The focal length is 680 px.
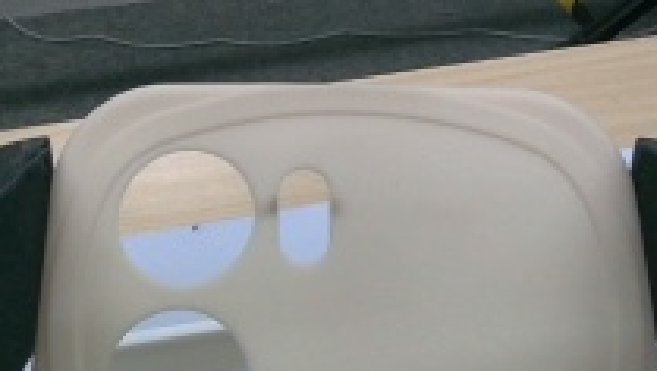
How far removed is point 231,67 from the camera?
1.389 m

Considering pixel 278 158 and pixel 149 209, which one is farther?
pixel 149 209

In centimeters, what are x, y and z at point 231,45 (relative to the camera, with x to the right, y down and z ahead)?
(-21.0, -30.0, 143.4)

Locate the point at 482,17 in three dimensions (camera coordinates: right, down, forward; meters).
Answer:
(0.344, -0.379, 1.532)

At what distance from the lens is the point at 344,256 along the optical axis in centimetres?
9.1

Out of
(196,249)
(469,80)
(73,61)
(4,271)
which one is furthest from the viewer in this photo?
(73,61)

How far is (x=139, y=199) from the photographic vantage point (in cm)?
32.5

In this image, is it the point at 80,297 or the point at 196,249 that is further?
the point at 196,249

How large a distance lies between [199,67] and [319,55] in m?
0.251

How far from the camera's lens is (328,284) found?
0.091 meters

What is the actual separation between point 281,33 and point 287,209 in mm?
1206

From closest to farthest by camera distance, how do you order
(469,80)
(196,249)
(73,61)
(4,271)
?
1. (4,271)
2. (196,249)
3. (469,80)
4. (73,61)

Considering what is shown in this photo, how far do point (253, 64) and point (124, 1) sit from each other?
1.270 feet

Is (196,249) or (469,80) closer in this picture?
(196,249)

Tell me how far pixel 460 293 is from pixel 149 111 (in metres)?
0.048

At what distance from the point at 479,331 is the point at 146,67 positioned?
4.505 ft

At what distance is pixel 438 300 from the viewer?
9.2cm

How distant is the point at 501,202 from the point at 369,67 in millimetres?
1337

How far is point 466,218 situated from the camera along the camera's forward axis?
0.092 metres

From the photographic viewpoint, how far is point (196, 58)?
1.405m

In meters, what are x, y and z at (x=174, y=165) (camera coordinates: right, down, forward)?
(-0.080, -0.011, 0.347)

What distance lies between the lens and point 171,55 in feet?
4.615

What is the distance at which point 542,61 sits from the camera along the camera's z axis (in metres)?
0.419
